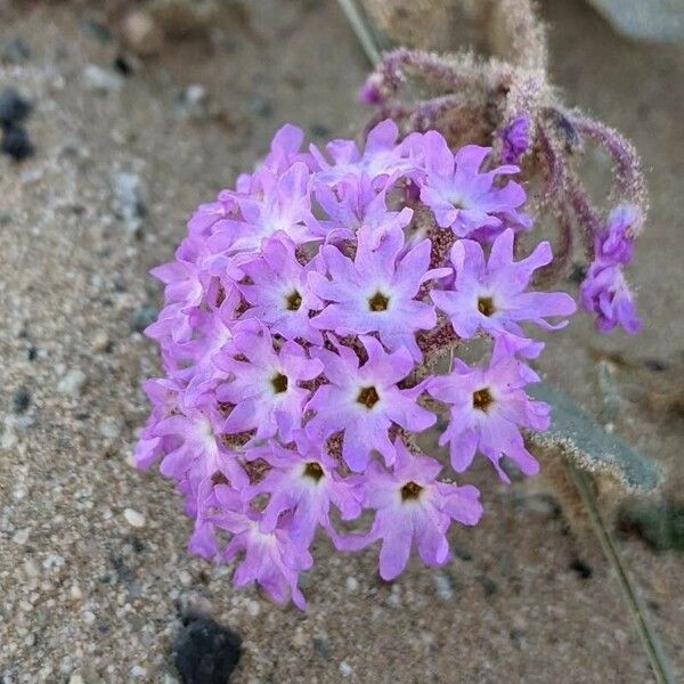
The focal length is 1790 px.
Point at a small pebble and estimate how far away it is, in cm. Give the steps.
Location: (130, 200)
Edges: (124, 171), (136, 233)
Size in pixels = √((136 - 124)² + (233 - 171)²) = 63 px
Physical size ≈ 1.0 cm
Distance from the camera = focal length · physical size / size in pixels = 1790 · 1.0 / 63 = 28.4 cm
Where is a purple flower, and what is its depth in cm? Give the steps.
Location: (349, 348)
Edges: (189, 548), (527, 120)
Size in pixels = √((527 - 189)² + (548 - 120)²) = 545 px
Physical size ≈ 6.6 cm
Distance from the camera = focal length · physical size / size in pixels = 1790 · 6.6 / 545 = 21.7 cm
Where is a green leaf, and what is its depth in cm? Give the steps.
Location: (593, 442)
Edges: (528, 390), (654, 488)
Size in pixels = √((654 - 528)² + (488 - 390)²) = 160 px
Physical size ≈ 2.1 cm
Distance from the camera = focal length · physical size / size in pixels = 1790 · 2.1 / 160 = 23.5 cm
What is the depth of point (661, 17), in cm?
28.0
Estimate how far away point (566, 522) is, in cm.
25.4
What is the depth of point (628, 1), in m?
0.281
